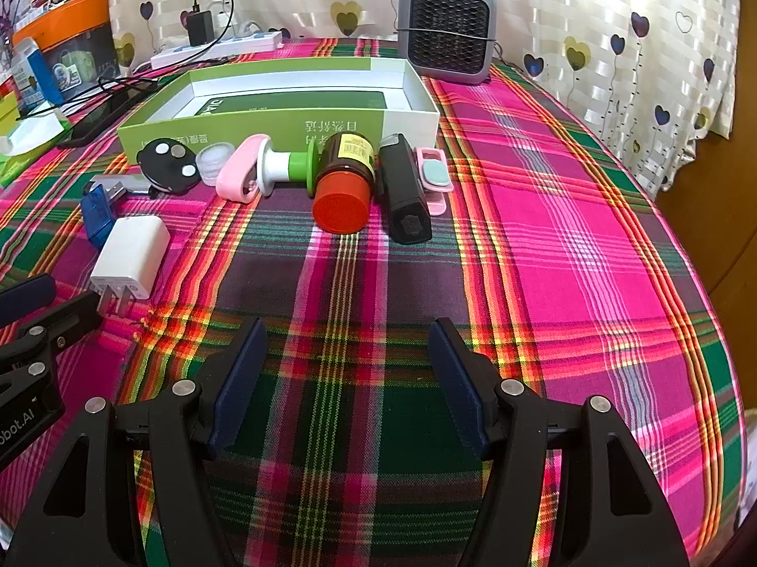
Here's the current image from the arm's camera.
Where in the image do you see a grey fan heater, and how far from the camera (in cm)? [444, 30], 29.9 cm
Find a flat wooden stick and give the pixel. I'd need a view that shows the flat wooden stick, and this one doesn't.
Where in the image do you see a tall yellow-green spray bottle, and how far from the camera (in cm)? I don't see the tall yellow-green spray bottle anywhere in the frame.
